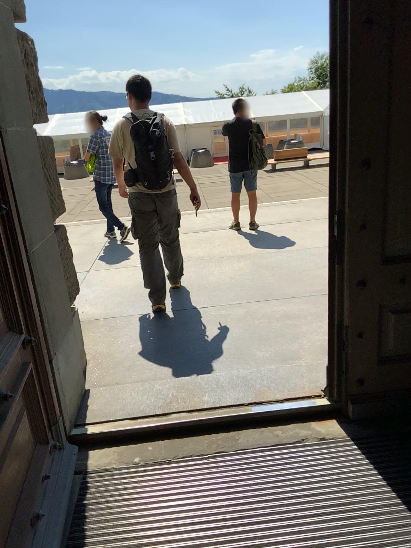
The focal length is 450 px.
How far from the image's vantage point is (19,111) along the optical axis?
6.25 ft

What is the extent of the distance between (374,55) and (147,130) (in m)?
1.82

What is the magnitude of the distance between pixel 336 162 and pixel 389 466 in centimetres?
129

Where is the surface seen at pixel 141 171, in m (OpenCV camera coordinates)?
(-0.47, -0.72, 3.38)

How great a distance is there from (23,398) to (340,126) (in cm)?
162

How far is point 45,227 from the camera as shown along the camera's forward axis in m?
2.16

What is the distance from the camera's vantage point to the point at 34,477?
1.66 m

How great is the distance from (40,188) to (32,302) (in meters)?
0.70

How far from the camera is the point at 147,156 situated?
130 inches

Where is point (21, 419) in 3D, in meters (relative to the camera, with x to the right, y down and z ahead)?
(-0.65, 0.54, 1.61)

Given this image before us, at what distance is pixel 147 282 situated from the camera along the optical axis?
360 centimetres

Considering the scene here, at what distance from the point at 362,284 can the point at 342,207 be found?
0.38 metres

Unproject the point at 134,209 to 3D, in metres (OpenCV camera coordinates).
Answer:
(-0.56, -0.47, 3.63)

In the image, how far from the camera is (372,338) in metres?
2.13

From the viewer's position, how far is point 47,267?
213cm

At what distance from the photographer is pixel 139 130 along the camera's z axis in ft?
10.6

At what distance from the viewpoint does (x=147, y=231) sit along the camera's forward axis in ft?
11.8
